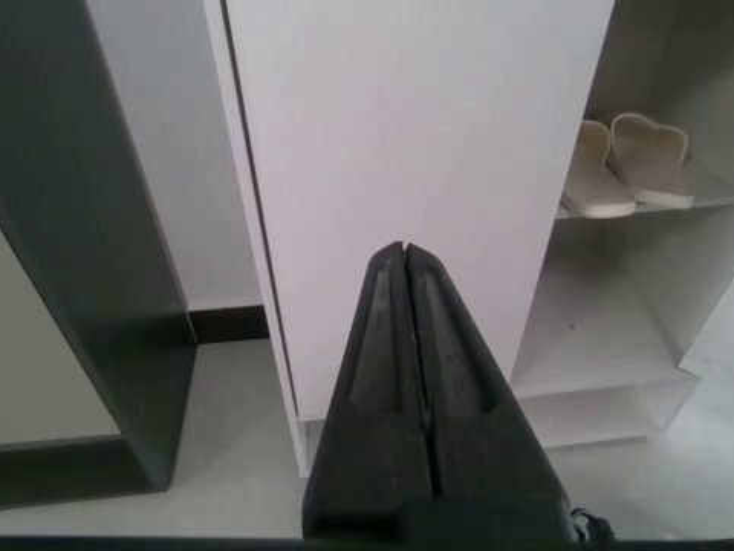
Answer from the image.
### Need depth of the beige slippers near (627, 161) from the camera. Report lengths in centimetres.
54.1 cm

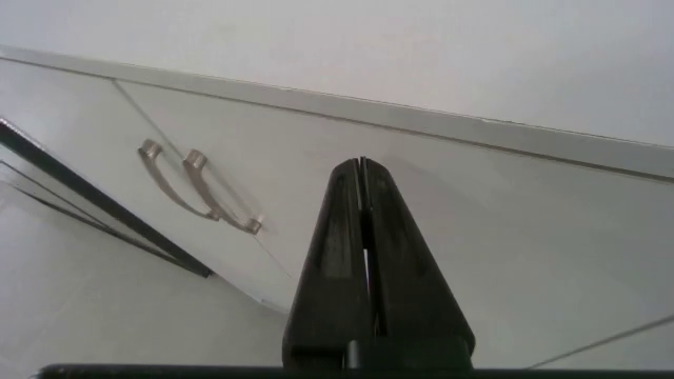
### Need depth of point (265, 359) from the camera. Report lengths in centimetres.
87.0 cm

